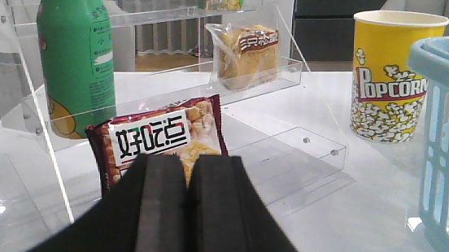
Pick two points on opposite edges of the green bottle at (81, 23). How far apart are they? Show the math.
Actual size ≈ 6.5 cm
Opposite edges: (36, 29), (109, 21)
Apparent size = sqrt((109 - 36)^2 + (29 - 21)^2) = 73 px
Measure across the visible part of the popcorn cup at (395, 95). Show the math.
Actual size ≈ 19.7 cm
Opposite edges: (393, 142), (401, 11)
Apparent size = sqrt((401 - 393)^2 + (142 - 11)^2) = 131 px
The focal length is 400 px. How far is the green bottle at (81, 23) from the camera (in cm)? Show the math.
Distance = focal length * actual size / apparent size = 400 * 6.5 / 73 = 35.6 cm
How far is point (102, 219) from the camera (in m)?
0.080
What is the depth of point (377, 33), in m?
0.534
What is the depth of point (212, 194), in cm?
9.2
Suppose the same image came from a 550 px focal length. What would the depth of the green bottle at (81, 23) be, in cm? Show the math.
Distance = focal length * actual size / apparent size = 550 * 6.5 / 73 = 49.0 cm
